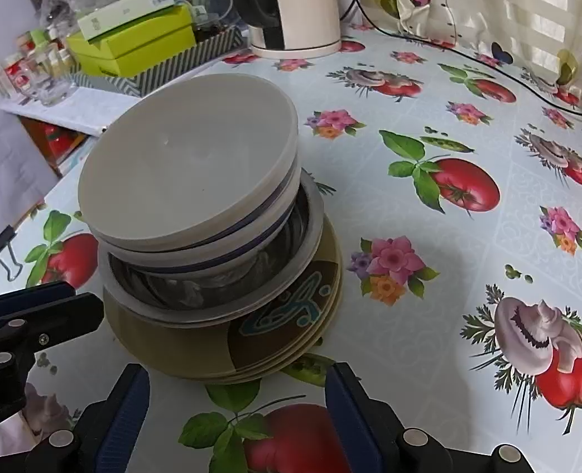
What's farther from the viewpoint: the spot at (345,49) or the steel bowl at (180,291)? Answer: the spot at (345,49)
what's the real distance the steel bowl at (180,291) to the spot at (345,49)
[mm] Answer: 484 millimetres
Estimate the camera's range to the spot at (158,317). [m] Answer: That's 0.145 metres.
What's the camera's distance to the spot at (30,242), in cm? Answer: Its depth is about 27.7 centimetres.
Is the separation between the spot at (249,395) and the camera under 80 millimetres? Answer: no
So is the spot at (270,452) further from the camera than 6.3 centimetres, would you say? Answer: yes
